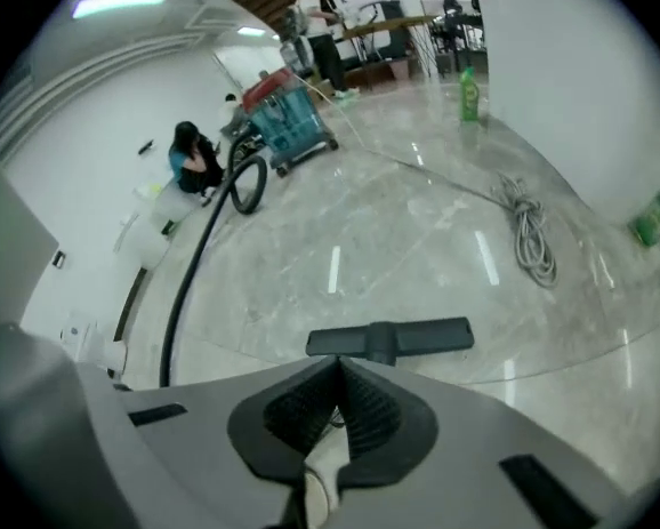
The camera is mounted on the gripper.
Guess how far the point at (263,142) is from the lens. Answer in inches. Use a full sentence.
In camera coordinates, the point at (263,142) has a depth of 59.0 in.

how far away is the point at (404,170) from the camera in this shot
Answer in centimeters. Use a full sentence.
The camera sees the point at (404,170) at a depth of 46.9 cm.

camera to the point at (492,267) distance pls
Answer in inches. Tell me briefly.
The depth of the point at (492,267) is 9.6 in.

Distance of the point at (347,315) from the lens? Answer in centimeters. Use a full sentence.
The point at (347,315) appears at a camera distance of 32.1 cm.

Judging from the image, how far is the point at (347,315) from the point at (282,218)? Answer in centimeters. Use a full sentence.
The segment joining the point at (347,315) and the point at (282,218) has a length of 42.8 cm.

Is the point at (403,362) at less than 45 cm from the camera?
Yes

